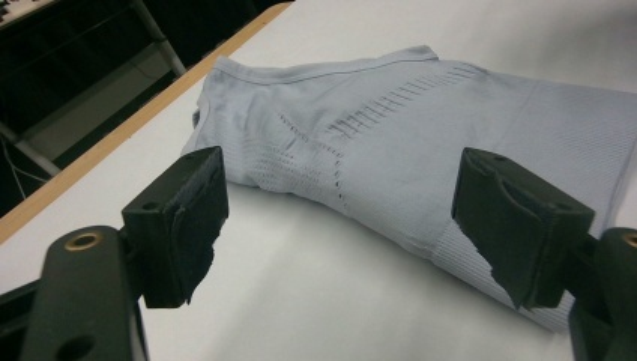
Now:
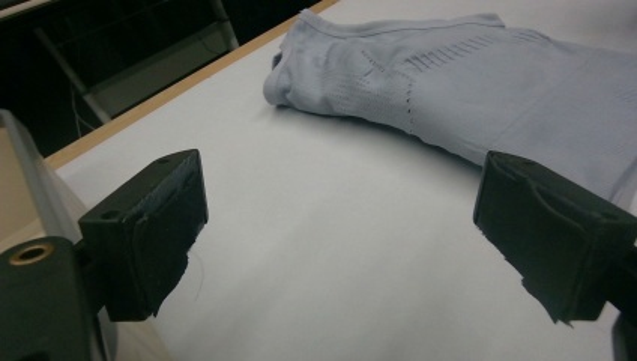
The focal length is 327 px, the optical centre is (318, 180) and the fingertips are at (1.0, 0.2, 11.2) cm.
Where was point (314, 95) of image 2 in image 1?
[237, 170]
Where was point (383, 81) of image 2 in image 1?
[308, 156]
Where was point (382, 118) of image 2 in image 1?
[314, 197]
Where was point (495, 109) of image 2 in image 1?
[436, 188]
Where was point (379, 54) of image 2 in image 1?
[300, 120]
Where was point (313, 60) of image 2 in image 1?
[234, 119]
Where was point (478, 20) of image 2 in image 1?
[408, 55]
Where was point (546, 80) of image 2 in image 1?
[489, 131]
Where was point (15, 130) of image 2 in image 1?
out of view
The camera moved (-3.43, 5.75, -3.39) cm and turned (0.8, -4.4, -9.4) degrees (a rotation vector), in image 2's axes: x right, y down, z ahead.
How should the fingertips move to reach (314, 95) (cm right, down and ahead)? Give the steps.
Match in image 1: (237, 170)
Lens distortion: small
Without the rotation = (237, 170) rotated by (-0.8, 4.4, 9.4) degrees = (265, 164)
Disparity in y = 164 - 95 = 69 px
Pixels from centre = 164 - 180 = -16 px
Depth = (focal length * move down - pixels from centre * move ahead) / disparity = (327 * 5.75 - (-16) * (-3.39)) / 69 = (1880.25 - 54.24) / 69 = 1826.01 / 69 = 26.5 cm
Right of the camera = (x - centre x) * depth / focal length = (314 - 318) * 26.5 / 327 = -0.3 cm
Down from the camera = (y - centre y) * depth / focal length = (95 - 180) * 26.5 / 327 = -6.9 cm
From the fingertips = (right, down, depth) - fingertips = (-0.3, -6.9, 26.5) - (1.0, 0.2, 11.2) = (-1.3, -7.1, 15.3) cm
Between the fingers? no
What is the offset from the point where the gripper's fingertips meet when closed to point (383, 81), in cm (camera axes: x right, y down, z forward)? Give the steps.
Match in image 1: (308, 156)
Lens distortion: small
Without the rotation = (308, 156) rotated by (-0.8, 4.4, 9.4) degrees = (337, 161)
Disparity in y = 161 - 81 = 80 px
Pixels from centre = 161 - 180 = -19 px
Depth = (focal length * move down - pixels from centre * move ahead) / disparity = (327 * 5.75 - (-19) * (-3.39)) / 80 = (1880.25 - 64.41) / 80 = 1815.84 / 80 = 22.7 cm
Right of the camera = (x - centre x) * depth / focal length = (383 - 318) * 22.7 / 327 = 4.5 cm
Down from the camera = (y - centre y) * depth / focal length = (81 - 180) * 22.7 / 327 = -6.9 cm
From the fingertips = (right, down, depth) - fingertips = (4.5, -6.9, 22.7) - (1.0, 0.2, 11.2) = (3.5, -7.1, 11.5) cm
Between the fingers? no
